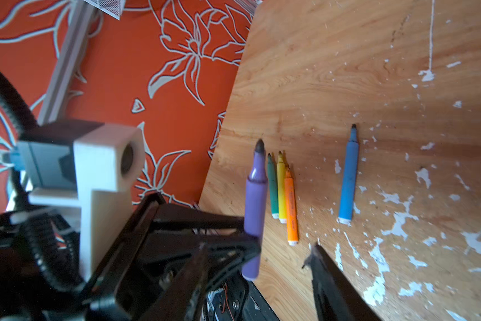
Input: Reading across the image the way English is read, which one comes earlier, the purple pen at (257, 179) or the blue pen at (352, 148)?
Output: The purple pen.
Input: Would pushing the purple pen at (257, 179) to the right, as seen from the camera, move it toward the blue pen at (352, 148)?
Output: Yes.
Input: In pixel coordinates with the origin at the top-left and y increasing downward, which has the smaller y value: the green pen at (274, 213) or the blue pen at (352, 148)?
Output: The blue pen.
